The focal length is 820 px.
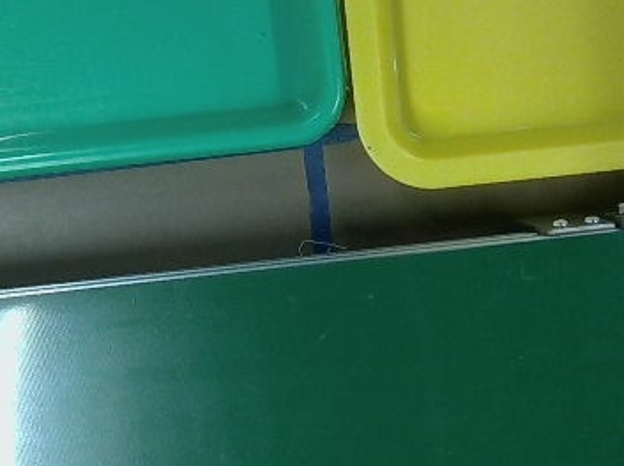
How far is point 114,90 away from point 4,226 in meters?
0.091

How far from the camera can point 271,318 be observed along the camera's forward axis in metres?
0.371

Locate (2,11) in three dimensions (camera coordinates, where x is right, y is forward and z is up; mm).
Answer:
(-150, 422, 107)

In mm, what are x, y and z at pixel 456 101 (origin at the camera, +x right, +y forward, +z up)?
(74, 424, 67)

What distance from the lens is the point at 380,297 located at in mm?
370

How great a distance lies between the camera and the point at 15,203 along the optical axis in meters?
0.436

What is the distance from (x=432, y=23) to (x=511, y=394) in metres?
0.189

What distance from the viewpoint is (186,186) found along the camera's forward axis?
434 millimetres

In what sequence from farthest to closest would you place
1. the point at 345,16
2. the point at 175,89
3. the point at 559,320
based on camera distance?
the point at 175,89 → the point at 345,16 → the point at 559,320

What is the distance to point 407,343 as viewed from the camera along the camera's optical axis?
14.66 inches

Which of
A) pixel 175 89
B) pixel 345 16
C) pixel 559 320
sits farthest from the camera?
pixel 175 89

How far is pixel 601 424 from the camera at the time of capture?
37.6 cm

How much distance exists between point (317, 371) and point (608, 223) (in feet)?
0.490

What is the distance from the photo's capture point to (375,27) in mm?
395

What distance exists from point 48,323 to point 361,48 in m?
0.191

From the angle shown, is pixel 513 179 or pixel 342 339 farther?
pixel 513 179

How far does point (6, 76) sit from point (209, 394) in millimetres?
189

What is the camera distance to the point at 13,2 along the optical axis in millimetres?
422

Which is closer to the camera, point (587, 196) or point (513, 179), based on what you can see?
point (513, 179)

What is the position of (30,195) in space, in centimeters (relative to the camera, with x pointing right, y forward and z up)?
(-14.3, 43.5, 1.9)

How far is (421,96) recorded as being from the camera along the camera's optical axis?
0.424 metres

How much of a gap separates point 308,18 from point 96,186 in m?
0.138
